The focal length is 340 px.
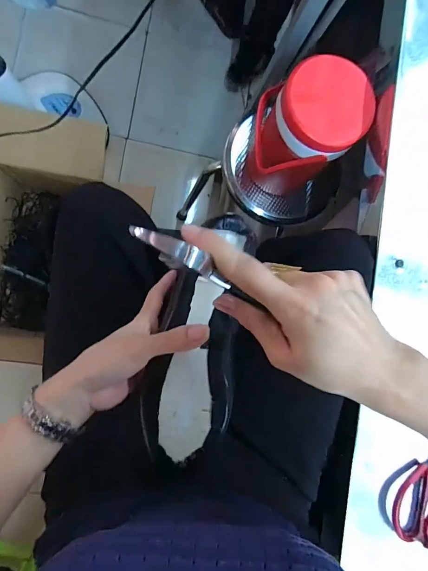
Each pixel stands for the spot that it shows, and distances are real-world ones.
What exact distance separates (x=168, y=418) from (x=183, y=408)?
16mm

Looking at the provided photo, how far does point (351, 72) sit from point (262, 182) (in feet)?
0.878

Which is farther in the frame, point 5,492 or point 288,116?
point 288,116

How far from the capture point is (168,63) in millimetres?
1225

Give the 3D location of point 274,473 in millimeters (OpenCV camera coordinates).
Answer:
(75, 234, 425)

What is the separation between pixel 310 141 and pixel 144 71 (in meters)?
0.960

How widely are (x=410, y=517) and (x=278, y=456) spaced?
205mm

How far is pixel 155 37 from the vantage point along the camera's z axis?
1218 mm

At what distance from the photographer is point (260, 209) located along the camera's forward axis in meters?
0.778

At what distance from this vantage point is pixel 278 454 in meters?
0.428

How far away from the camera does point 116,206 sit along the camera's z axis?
463mm

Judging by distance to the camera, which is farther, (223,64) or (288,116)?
(223,64)

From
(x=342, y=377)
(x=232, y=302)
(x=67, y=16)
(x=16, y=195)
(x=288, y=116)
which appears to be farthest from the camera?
(x=67, y=16)

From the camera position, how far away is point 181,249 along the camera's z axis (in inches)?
7.90

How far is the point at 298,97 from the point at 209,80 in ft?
2.899

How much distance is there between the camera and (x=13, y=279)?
1.088m

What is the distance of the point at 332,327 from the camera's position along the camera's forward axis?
20.8 cm

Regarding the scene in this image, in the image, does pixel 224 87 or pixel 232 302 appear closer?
pixel 232 302

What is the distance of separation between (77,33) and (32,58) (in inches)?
6.94

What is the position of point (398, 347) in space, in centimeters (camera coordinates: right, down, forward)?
(12.1, 4.1, 22.4)

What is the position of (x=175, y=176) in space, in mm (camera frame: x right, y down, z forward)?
(-136, -381, 1198)

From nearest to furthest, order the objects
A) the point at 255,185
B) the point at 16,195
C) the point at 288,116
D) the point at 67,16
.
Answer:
the point at 288,116, the point at 255,185, the point at 16,195, the point at 67,16

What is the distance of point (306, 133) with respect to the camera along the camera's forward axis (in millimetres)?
507
